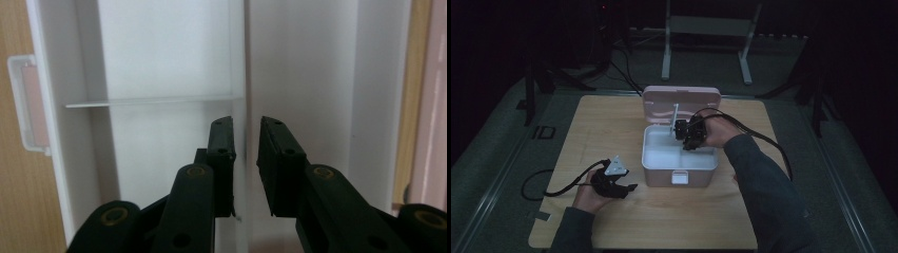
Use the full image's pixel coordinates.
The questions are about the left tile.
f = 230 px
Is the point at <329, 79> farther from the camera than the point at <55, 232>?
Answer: no
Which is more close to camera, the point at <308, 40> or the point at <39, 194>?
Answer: the point at <308, 40>
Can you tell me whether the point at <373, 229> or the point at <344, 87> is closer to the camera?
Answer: the point at <373, 229>
